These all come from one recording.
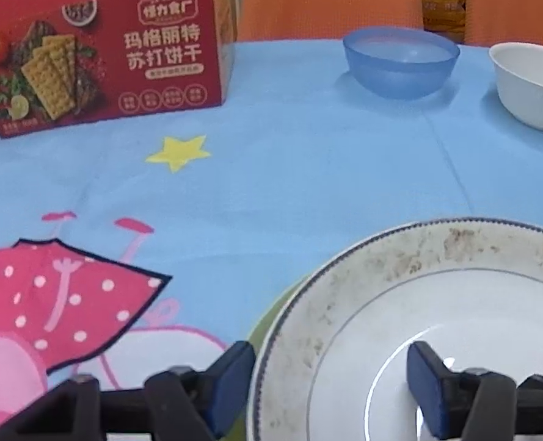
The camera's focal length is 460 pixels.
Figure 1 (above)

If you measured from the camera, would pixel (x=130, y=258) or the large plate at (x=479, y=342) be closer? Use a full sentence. Depth-wise, of pixel (x=130, y=258) and the large plate at (x=479, y=342), the nearer is the large plate at (x=479, y=342).
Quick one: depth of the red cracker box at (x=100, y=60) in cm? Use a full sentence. The red cracker box at (x=100, y=60) appears at a camera distance of 33.5 cm.
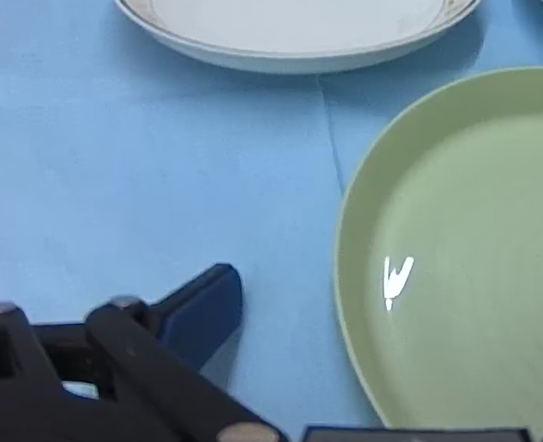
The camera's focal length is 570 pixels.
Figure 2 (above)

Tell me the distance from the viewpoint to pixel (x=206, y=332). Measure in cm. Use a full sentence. From the lens, pixel (x=206, y=332) is about 13.3 cm away.
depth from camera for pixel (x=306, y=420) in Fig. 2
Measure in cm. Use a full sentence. Judging by eye, pixel (x=306, y=420) in Fig. 2 is 14.1 cm from the camera.
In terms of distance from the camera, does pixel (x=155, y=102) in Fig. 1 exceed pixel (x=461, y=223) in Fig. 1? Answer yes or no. yes
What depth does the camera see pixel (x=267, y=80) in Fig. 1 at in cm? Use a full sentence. The camera sees pixel (x=267, y=80) in Fig. 1 at a depth of 40.1 cm.
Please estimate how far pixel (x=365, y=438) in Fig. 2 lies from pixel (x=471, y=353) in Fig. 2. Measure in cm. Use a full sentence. Taking depth into account, pixel (x=365, y=438) in Fig. 2 and pixel (x=471, y=353) in Fig. 2 are 9.6 cm apart.
